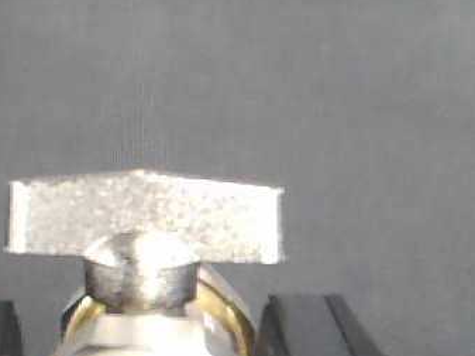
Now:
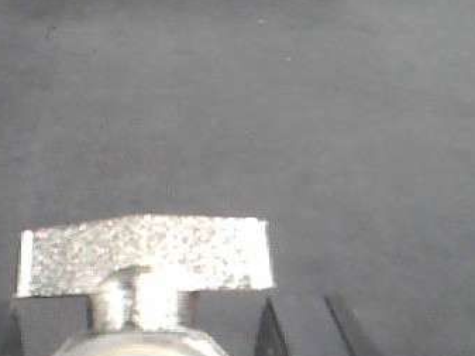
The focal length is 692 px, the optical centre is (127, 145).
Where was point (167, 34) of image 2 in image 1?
[157, 3]
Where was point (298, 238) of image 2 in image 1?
out of view
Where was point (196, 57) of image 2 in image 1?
[197, 41]
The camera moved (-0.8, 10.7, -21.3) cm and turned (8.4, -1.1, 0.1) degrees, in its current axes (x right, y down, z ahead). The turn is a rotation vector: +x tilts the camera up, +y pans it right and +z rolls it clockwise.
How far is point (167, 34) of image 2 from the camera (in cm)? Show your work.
Same point in image 1: (157, 3)
Lens distortion: small
Corrected for the turn = (157, 3) rotated by (-8.4, 1.1, -0.1) degrees = (169, 106)
Parallax in y = 106 − 34 = 72 px
Pixels from centre = 106 − 145 = -39 px
Depth = (focal length × move down − pixels from centre × move ahead) ÷ parallax = (692 × 10.7 − (-39) × (-21.3)) ÷ 72 = (7404.4 − 830.7) ÷ 72 = 6573.7 ÷ 72 = 91.3 cm
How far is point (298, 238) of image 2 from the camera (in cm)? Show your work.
Same point in image 1: out of view, so can't triangulate
Depth ≈ 56.6 cm
